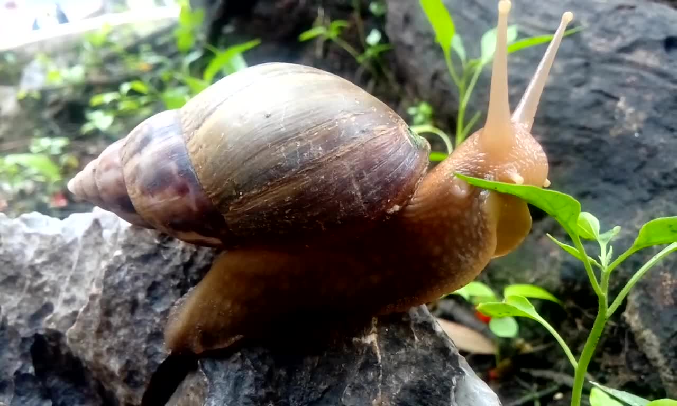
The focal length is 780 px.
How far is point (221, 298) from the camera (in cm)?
15.9
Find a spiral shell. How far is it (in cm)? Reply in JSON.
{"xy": [261, 160], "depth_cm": 14.5}
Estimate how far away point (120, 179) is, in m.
0.156
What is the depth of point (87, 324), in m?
0.169
